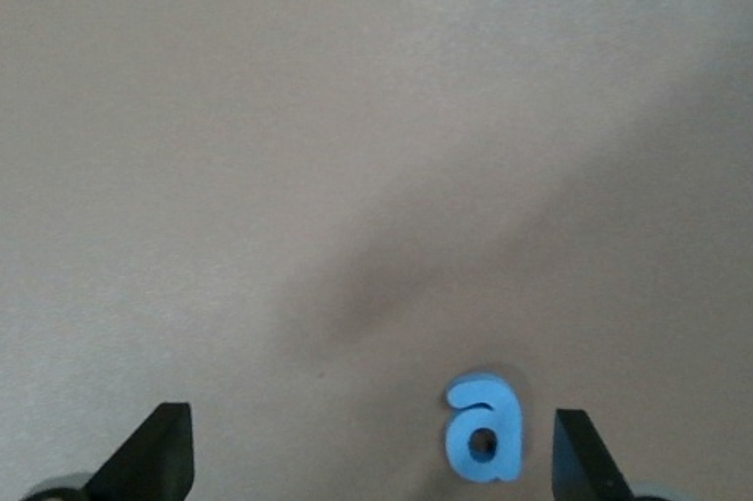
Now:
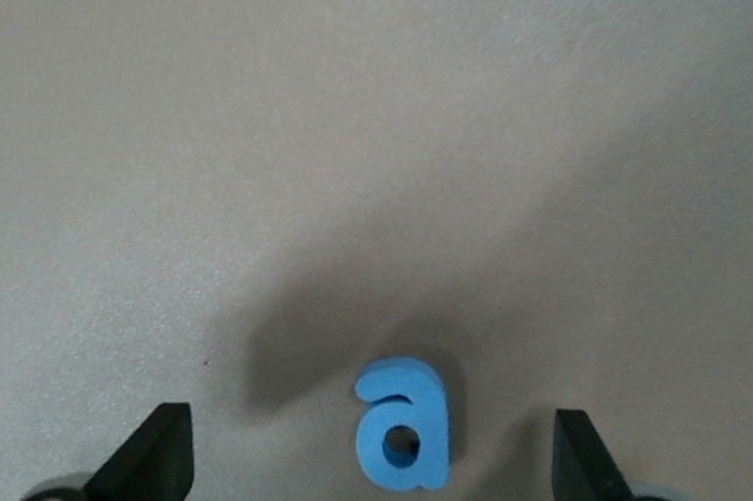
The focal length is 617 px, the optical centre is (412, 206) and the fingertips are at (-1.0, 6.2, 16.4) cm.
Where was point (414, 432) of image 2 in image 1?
[493, 433]
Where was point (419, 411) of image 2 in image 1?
[497, 416]
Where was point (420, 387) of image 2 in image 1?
[499, 397]
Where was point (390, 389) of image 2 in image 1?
[475, 398]
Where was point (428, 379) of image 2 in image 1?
[505, 390]
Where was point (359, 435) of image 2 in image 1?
[448, 436]
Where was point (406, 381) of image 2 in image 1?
[488, 391]
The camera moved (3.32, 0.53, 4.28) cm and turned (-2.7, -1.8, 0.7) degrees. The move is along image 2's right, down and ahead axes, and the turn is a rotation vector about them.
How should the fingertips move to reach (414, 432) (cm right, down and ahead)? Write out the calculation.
Same point in image 1: (493, 433)
Lens distortion: small
With the camera's turn undone = (493, 433) rotated by (2.7, 1.8, -0.7) degrees = (514, 400)
Disparity in x = 514 - 414 = 100 px
Pixels from centre = 514 - 412 = 102 px
Depth = (focal length * move right - pixels from centre * move ahead) / disparity = (617 * 3.32 - 102 * 4.28) / 100 = (2048.44 - 436.56) / 100 = 1611.88 / 100 = 16.1 cm
Right of the camera = (x - centre x) * depth / focal length = (414 - 412) * 16.1 / 617 = 0.1 cm
Down from the camera = (y - centre y) * depth / focal length = (432 - 206) * 16.1 / 617 = 5.9 cm
From the fingertips = (right, down, depth) - fingertips = (0.1, 5.9, 16.1) - (-1.0, 6.2, 16.4) = (1.1, -0.3, -0.3) cm
Between the fingers? yes
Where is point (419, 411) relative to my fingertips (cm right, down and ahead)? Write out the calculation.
Same point in image 1: (497, 416)
Lens distortion: small
With the camera's turn undone = (497, 416) rotated by (2.7, 1.8, -0.7) degrees = (518, 384)
Disparity in x = 518 - 419 = 99 px
Pixels from centre = 518 - 412 = 106 px
Depth = (focal length * move right - pixels from centre * move ahead) / disparity = (617 * 3.32 - 106 * 4.28) / 99 = (2048.44 - 453.68) / 99 = 1594.76 / 99 = 16.1 cm
Right of the camera = (x - centre x) * depth / focal length = (419 - 412) * 16.1 / 617 = 0.2 cm
Down from the camera = (y - centre y) * depth / focal length = (411 - 206) * 16.1 / 617 = 5.3 cm
From the fingertips = (right, down, depth) - fingertips = (0.2, 5.3, 16.1) - (-1.0, 6.2, 16.4) = (1.2, -0.9, -0.3) cm
Between the fingers? yes
